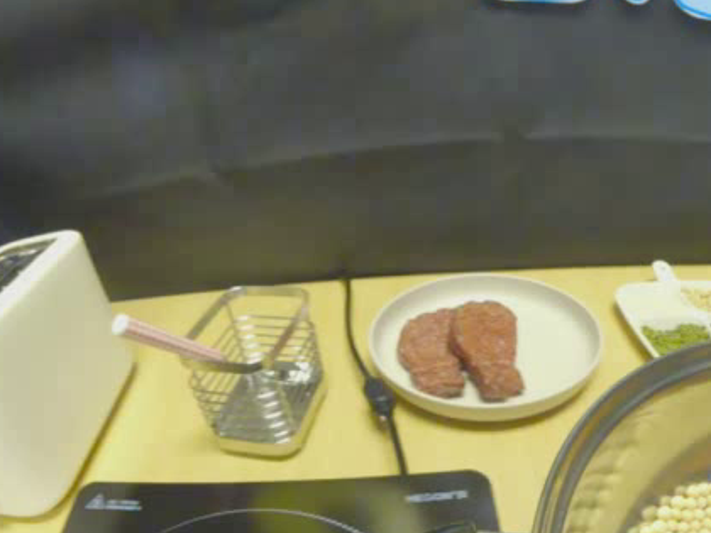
Say the depth of the surface at (146, 4). Give it in inches. No need to be exact.
18 inches
Depth comparison between the surface at (107, 361) and the surface at (180, 163): which is farther?
the surface at (180, 163)
The surface at (322, 381) closer than the surface at (225, 63)? (Y/N)
Y
How far is the surface at (496, 105) from me, looking through this camera in inches? No need to be exact.
19 inches
The surface at (425, 357) is how far from the camera in inches? No need to be exact.
17 inches
